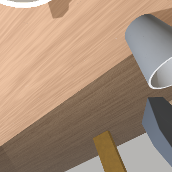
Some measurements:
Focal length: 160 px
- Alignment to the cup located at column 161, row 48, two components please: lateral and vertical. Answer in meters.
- 0.111 m to the right, 0.012 m up.
